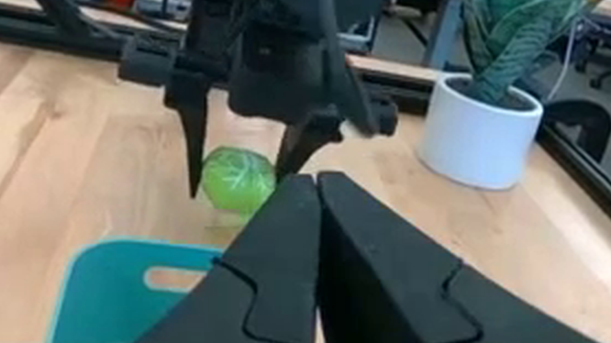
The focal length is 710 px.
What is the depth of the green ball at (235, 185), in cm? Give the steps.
Actual size: about 4.0 cm
Edge pixels: (229, 212), (245, 150)
Size in pixels = sqrt((245 - 229)^2 + (212 - 150)^2) = 64 px
Depth = focal length * actual size / size in pixels = 710 * 4.0 / 64 = 44.4 cm
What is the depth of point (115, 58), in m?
0.679
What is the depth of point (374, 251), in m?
0.076
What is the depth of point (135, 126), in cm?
56.1
